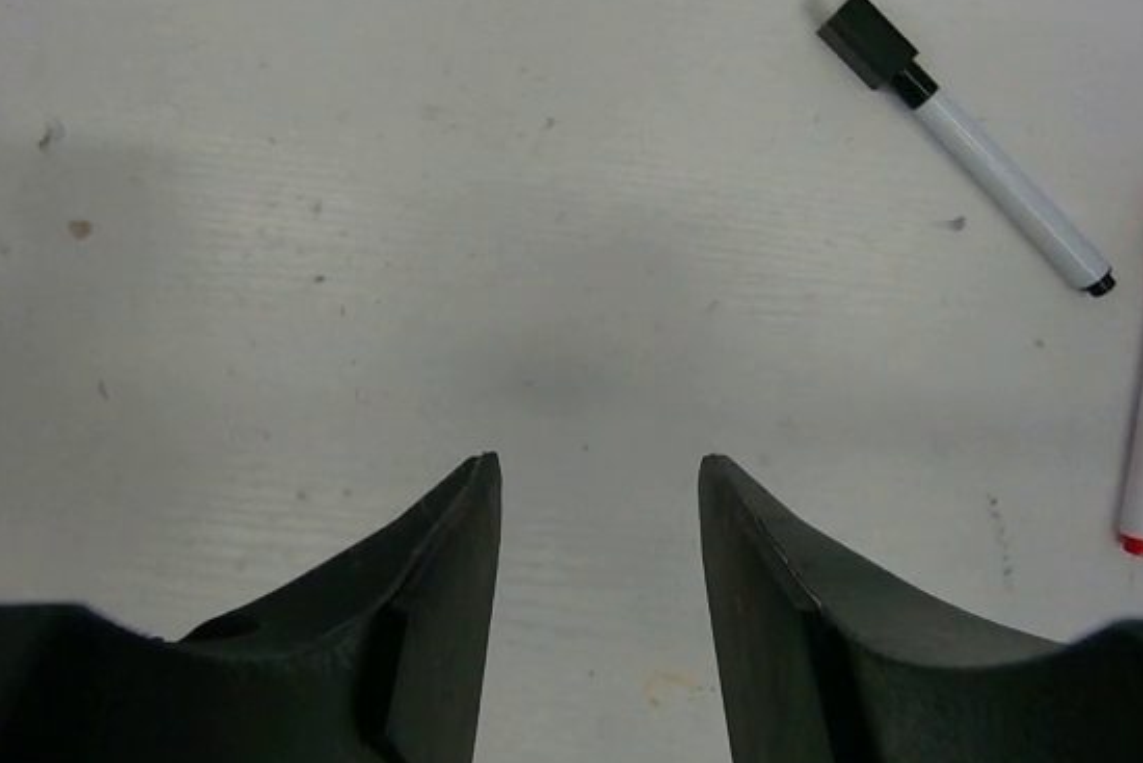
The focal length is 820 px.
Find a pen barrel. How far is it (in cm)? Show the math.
Pixel: (946, 121)
Edges: (928, 99), (1096, 281)
Span in the image = √((1096 − 928)² + (281 − 99)²) = 248 px
Actual span ≈ 6.6 cm
Depth = focal length × actual span / span in the image = 820 × 6.6 / 248 = 21.8 cm
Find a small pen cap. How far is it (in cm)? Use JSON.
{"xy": [863, 38], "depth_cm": 20.9}
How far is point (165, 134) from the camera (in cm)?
22.8
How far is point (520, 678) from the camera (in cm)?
23.9
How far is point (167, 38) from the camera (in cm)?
22.6
